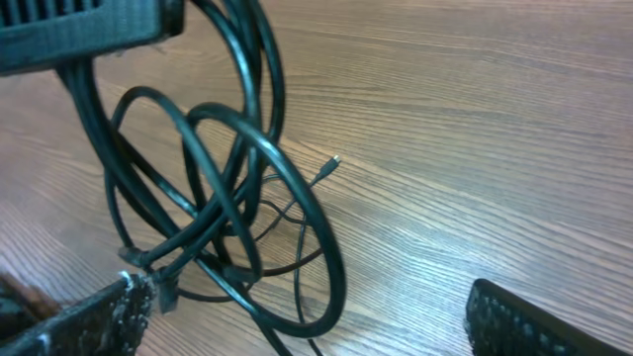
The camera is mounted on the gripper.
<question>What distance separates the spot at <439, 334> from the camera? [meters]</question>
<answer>About 0.307 meters</answer>
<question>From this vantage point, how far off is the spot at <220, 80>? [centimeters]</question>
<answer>About 56.4 centimeters</answer>
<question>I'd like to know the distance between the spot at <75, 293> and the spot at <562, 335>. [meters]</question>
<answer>About 0.547 meters</answer>
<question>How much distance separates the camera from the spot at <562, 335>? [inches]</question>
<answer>About 2.4 inches</answer>
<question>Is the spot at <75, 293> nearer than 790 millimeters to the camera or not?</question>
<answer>Yes</answer>
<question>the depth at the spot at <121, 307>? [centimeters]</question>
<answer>About 8.1 centimeters</answer>
